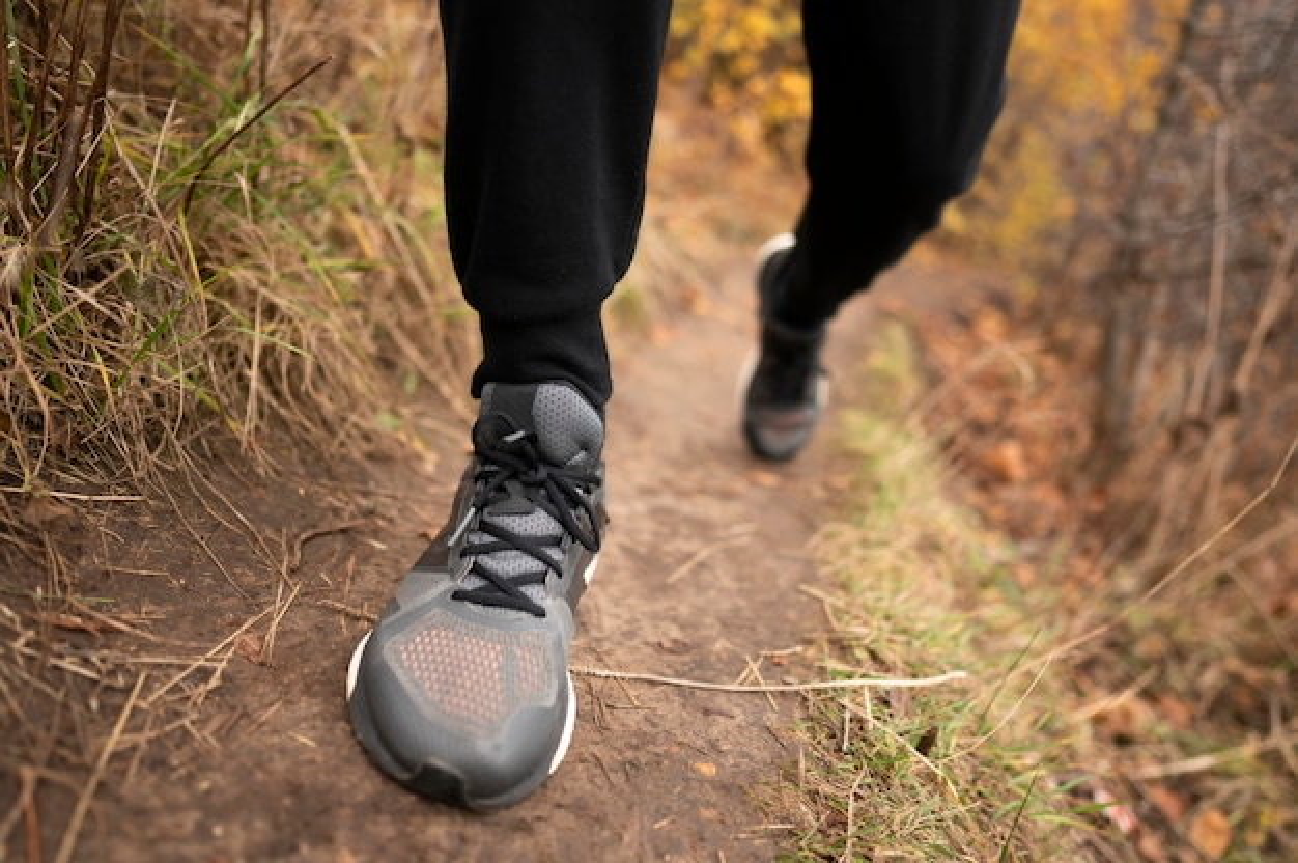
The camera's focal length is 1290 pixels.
The black shoe seen at x=782, y=370 vs the twig seen at x=770, y=687, which is nearer the lens?
=> The twig.
I'd like the distance from the camera to the spot at pixel x=772, y=420.
=> 122.4 cm.
The gray running shoe seen at x=492, y=613 — depth?
=> 66.8 cm.
What is the distance between the camera and the spot at pixel x=399, y=637?
=> 65.0 cm.
If I'm looking through this camera, how far away is the spot at pixel x=67, y=702?
=> 58.8 cm.
How far is the black shoe seen at x=782, y=370 located from the gray running shoe seen at x=492, y=613?
=> 58.0 cm.
